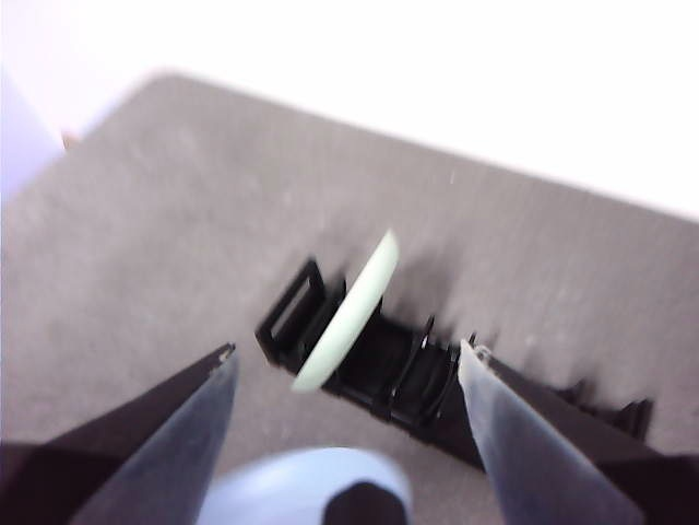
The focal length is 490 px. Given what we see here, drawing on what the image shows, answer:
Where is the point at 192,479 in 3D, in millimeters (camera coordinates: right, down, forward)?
(-33, 44, 100)

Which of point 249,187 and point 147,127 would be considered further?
point 147,127

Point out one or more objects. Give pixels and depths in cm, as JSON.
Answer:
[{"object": "rack", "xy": [437, 377], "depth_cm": 57.5}]

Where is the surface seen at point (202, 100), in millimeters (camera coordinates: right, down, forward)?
(-291, -301, 925)

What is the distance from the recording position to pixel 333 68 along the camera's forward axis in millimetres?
800

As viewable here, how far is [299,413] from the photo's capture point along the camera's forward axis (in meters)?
0.572

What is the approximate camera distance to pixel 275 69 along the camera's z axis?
2.829 ft

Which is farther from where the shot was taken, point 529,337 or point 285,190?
point 285,190

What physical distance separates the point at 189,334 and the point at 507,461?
0.599m

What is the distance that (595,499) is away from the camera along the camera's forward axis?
7.6 cm

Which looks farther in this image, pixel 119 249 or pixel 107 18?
pixel 107 18

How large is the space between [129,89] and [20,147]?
51.2 cm

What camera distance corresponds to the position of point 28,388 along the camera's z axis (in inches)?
24.22

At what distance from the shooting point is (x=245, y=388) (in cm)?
59.5

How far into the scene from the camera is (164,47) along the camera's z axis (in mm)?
954

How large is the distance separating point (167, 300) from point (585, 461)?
67.0 centimetres

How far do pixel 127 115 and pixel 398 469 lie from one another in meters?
0.781

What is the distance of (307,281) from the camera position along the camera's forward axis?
64.1 cm
